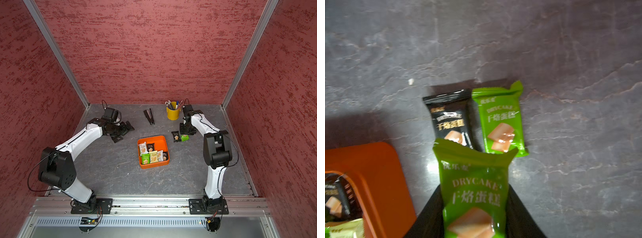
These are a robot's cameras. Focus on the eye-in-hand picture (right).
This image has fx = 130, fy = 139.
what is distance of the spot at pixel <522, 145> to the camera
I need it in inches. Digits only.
6.1
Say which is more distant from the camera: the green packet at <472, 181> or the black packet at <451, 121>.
black packet
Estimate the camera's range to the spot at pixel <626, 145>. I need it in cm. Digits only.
16.5
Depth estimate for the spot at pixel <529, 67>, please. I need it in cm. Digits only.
14.8
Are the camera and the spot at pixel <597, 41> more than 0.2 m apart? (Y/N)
N.
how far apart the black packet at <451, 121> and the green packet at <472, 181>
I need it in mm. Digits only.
80
